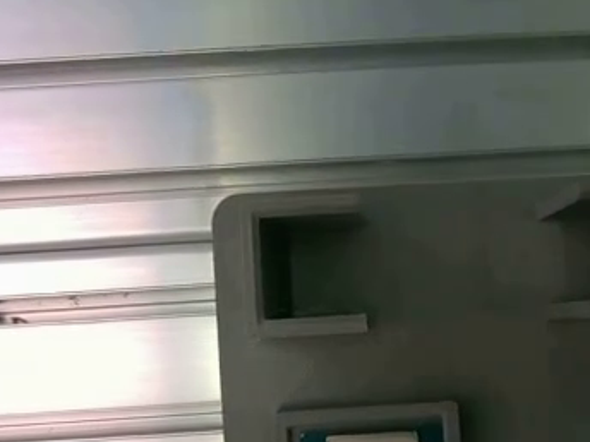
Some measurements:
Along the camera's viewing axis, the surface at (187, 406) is 22.6 cm out.
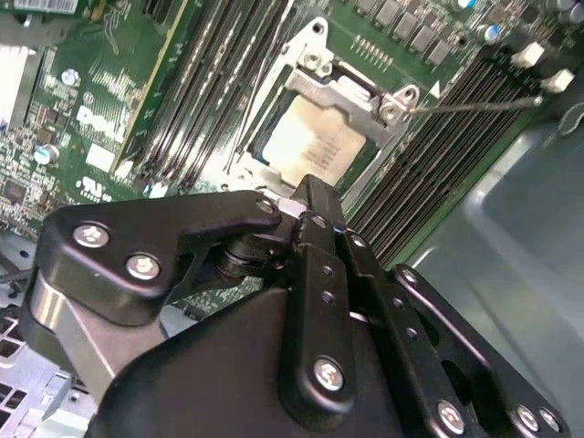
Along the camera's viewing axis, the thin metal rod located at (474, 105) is 18.4 cm out.
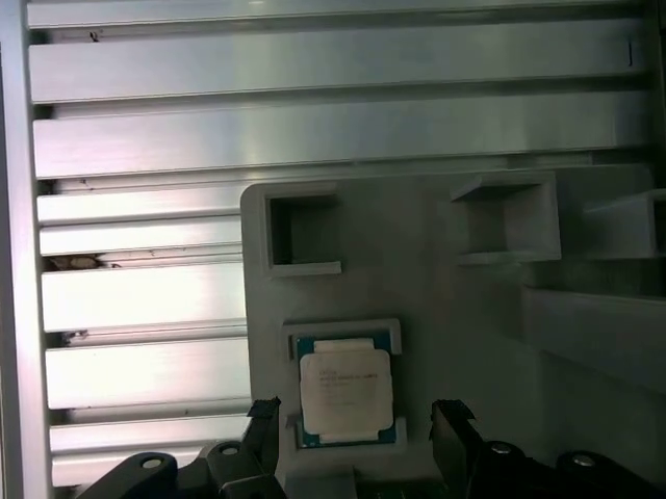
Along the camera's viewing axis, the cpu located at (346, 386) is 19.3 cm out.
